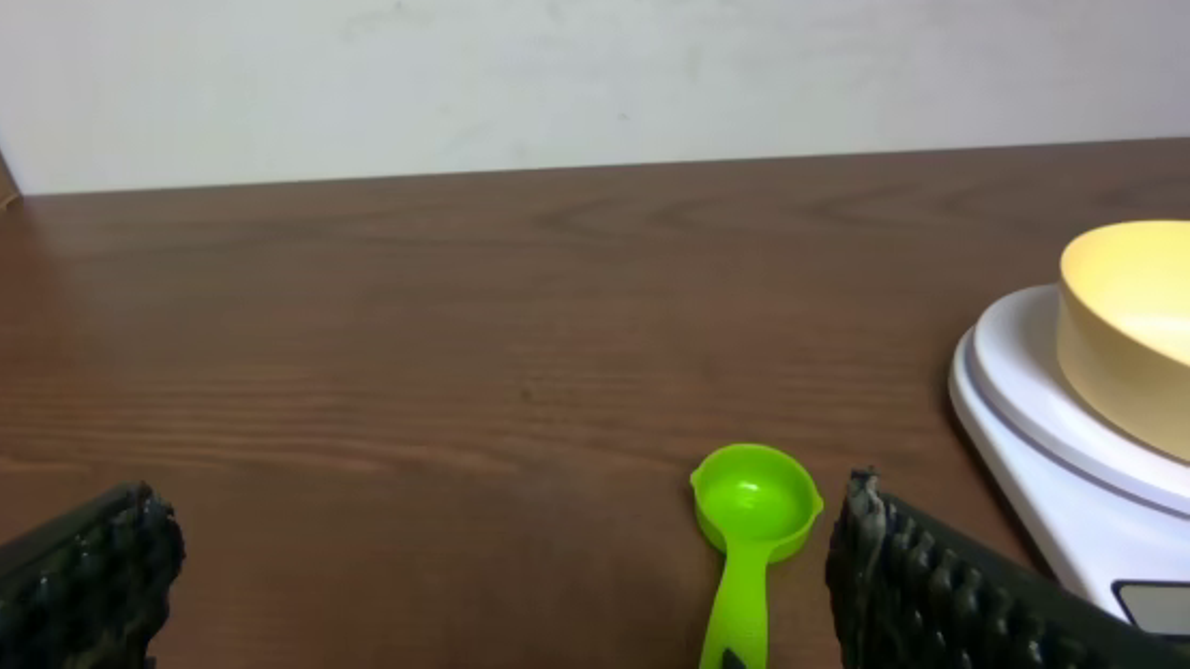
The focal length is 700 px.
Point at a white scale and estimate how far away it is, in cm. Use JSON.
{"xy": [1096, 489], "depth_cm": 25.6}
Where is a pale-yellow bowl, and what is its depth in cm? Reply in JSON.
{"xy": [1126, 262], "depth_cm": 29.5}
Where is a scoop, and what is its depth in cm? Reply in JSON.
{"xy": [757, 504], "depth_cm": 27.8}
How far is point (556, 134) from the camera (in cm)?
59.4
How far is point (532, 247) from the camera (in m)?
0.495
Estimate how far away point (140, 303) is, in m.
0.480
